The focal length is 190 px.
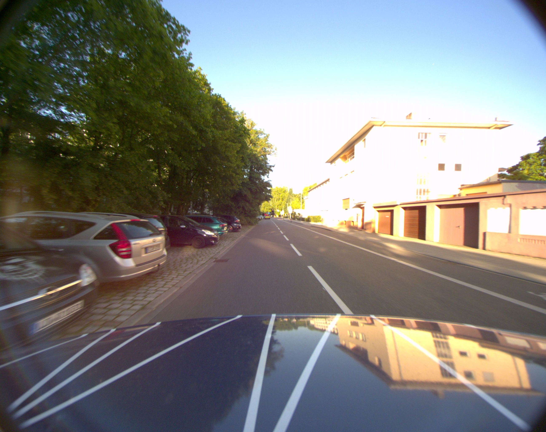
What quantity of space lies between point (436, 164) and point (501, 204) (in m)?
12.4

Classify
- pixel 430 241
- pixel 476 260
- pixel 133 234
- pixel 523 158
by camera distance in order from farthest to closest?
pixel 523 158 → pixel 430 241 → pixel 476 260 → pixel 133 234

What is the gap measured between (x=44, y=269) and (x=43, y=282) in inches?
15.7

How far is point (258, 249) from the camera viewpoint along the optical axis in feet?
31.7

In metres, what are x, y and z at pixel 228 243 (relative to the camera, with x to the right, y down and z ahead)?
(-2.76, 1.51, 11.71)

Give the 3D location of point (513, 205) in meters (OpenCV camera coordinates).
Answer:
(9.82, -0.53, 7.86)

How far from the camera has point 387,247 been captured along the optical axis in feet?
37.3

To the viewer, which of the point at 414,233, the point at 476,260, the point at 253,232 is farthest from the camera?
the point at 253,232

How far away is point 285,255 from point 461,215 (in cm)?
996

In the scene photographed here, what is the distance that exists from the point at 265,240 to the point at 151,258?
8.98 metres

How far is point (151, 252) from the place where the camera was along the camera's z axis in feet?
14.0

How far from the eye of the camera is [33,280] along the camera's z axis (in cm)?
223

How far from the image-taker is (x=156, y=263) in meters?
4.42

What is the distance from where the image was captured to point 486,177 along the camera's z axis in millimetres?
18467

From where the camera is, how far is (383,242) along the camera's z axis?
1338 cm

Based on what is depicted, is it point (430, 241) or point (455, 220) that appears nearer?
point (455, 220)

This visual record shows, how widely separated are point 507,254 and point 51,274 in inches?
544

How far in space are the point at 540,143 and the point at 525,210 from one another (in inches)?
1961

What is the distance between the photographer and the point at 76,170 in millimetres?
6368

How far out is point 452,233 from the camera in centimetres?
1077

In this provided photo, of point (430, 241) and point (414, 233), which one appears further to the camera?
point (414, 233)

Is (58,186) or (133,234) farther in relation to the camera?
(58,186)

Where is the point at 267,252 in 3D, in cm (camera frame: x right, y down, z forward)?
(-30, 155, 867)
